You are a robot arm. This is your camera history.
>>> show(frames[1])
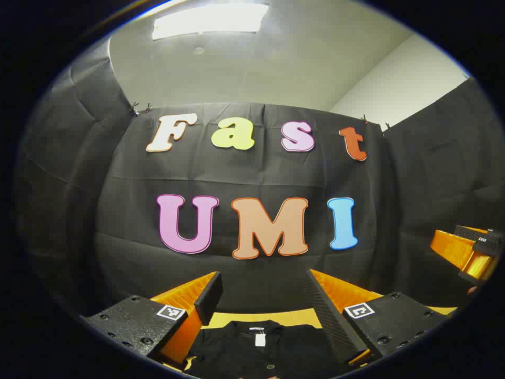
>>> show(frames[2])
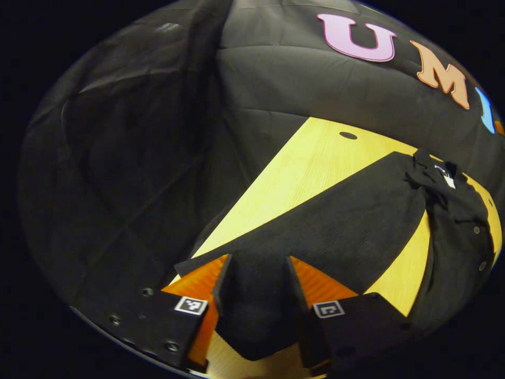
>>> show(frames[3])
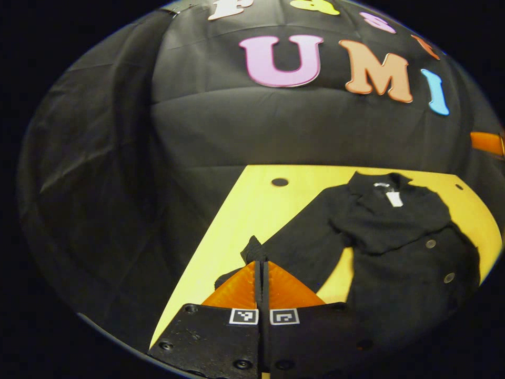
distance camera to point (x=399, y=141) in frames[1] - 63.0 centimetres
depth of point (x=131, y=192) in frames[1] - 69.6 centimetres
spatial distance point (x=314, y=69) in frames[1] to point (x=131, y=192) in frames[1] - 213.2 centimetres
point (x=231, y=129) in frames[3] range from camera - 58.7 centimetres
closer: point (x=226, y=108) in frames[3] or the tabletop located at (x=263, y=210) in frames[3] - the tabletop located at (x=263, y=210) in frames[3]
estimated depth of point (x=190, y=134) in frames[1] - 82.9 centimetres
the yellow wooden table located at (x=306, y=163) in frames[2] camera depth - 26.5 centimetres
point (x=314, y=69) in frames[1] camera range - 131.9 centimetres
